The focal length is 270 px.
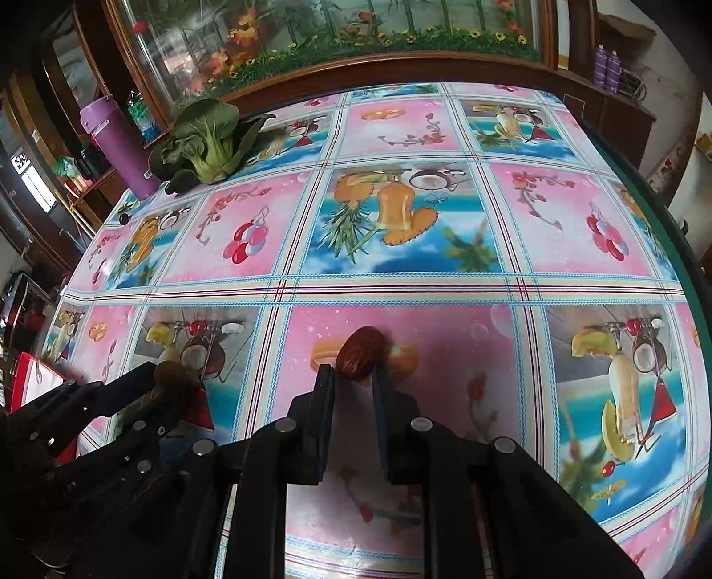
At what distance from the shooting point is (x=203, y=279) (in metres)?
0.190

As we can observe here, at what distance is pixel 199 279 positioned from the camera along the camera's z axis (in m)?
0.191

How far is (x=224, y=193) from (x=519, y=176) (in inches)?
11.49

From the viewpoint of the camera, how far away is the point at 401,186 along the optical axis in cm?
20.0

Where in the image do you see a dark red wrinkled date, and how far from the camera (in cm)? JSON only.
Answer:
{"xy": [363, 352], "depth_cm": 12.2}

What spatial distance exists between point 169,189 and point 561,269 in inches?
16.14

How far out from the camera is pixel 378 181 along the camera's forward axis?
0.686 feet

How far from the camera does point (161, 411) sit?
10.8 cm

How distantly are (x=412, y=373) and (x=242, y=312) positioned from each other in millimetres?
109

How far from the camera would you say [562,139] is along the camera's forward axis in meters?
0.208

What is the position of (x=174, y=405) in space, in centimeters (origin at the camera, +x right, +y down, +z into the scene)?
(-9.6, 5.6, 11.8)

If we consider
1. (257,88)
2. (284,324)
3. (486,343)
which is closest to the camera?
(486,343)

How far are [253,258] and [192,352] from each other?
0.263ft

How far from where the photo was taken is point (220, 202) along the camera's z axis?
249 mm

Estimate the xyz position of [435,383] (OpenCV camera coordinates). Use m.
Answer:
(0.039, 0.038, 0.120)

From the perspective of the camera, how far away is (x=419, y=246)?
6.48 inches

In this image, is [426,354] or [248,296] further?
[248,296]

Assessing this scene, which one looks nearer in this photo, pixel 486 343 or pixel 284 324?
pixel 486 343
